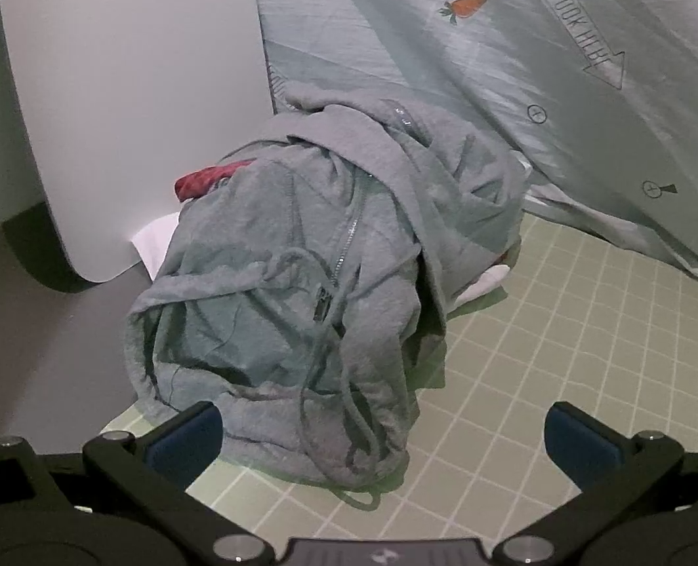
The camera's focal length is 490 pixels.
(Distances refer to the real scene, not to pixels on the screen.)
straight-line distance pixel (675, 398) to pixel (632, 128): 33.7 cm
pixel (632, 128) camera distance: 51.4 cm
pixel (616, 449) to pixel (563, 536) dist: 4.4 cm
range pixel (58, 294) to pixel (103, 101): 24.2 cm
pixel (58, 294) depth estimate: 53.0 cm
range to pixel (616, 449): 9.2 cm
